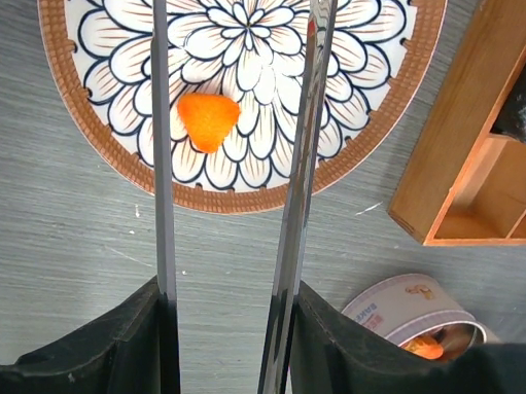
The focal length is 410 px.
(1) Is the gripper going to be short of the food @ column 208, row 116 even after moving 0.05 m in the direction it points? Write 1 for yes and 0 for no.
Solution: 1
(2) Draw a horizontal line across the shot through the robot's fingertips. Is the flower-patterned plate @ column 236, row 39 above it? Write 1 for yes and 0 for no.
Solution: 1
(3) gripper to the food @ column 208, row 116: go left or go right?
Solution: Left
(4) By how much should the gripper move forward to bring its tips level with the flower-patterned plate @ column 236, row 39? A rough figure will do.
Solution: 15 cm
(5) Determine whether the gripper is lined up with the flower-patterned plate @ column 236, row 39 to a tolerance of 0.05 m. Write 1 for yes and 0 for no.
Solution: 1
